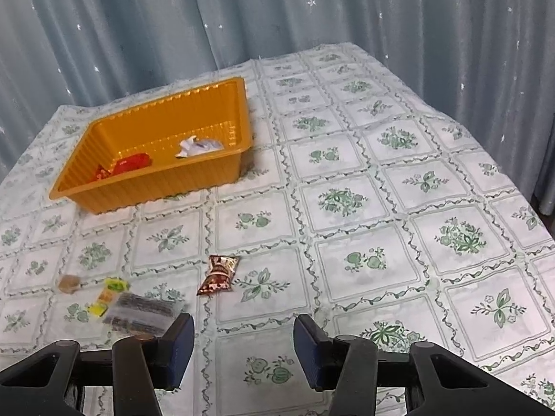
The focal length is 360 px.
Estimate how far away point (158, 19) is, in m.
0.690
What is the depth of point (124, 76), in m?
0.834
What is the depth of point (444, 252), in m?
0.298
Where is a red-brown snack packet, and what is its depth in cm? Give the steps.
Pixel: (221, 269)
Endpoints: (214, 293), (222, 256)
Size in pixels = √((222 - 214)² + (293 - 256)²) = 38 px
Physical size ≈ 3.8 cm
Depth = focal length · physical size / size in pixels = 360 · 3.8 / 38 = 36.0 cm
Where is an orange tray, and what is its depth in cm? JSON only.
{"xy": [214, 110], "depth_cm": 54.2}
